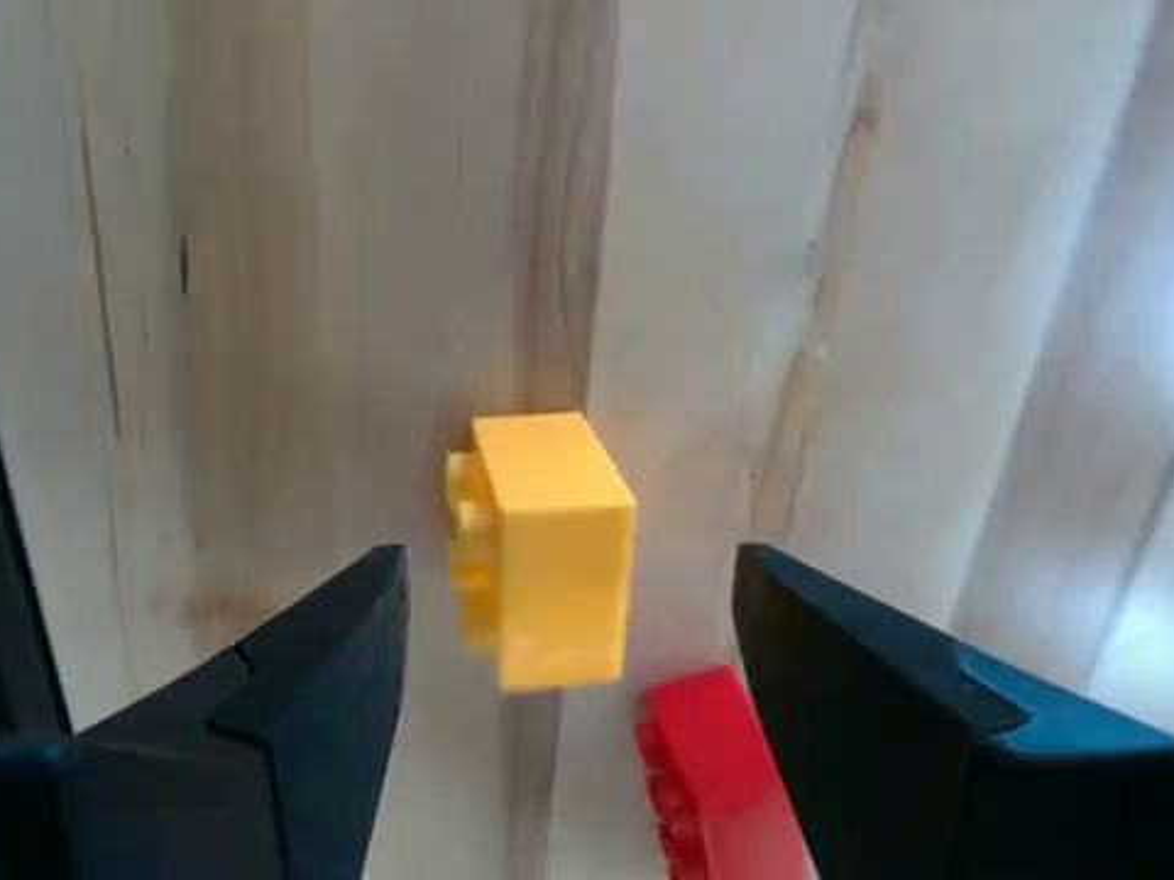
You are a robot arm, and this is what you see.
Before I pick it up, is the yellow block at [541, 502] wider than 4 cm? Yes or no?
No
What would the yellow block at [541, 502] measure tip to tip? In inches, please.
1.7
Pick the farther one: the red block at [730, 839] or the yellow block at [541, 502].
red block
